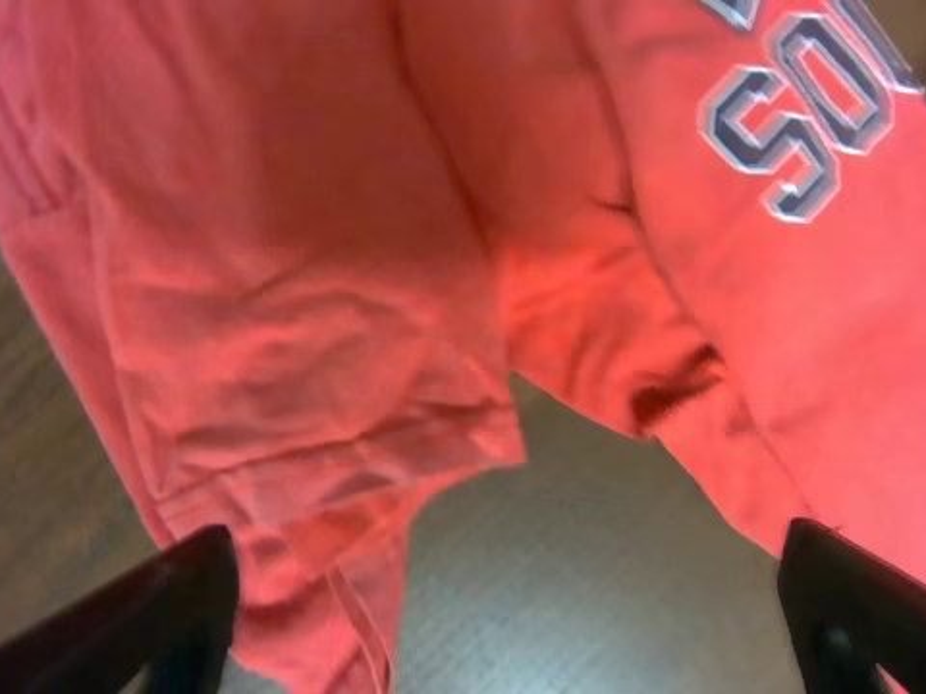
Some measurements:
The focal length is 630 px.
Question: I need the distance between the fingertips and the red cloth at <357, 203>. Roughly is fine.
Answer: Around 13 cm.

